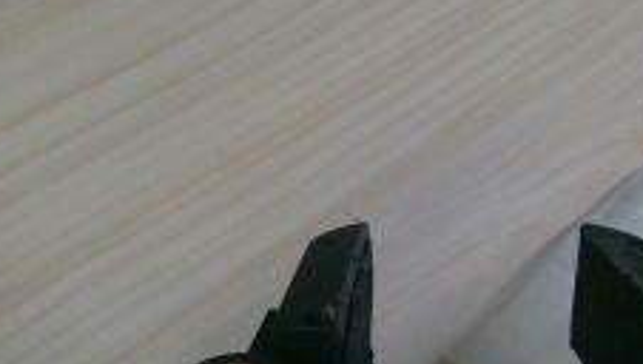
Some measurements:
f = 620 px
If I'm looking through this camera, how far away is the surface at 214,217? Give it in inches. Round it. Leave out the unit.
6
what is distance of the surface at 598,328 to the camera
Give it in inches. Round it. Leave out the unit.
3
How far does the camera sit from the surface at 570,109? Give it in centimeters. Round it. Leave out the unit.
16
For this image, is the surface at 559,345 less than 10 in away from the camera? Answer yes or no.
Yes
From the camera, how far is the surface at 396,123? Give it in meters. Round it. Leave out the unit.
0.17
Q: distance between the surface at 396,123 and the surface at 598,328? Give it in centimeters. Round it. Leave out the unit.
9
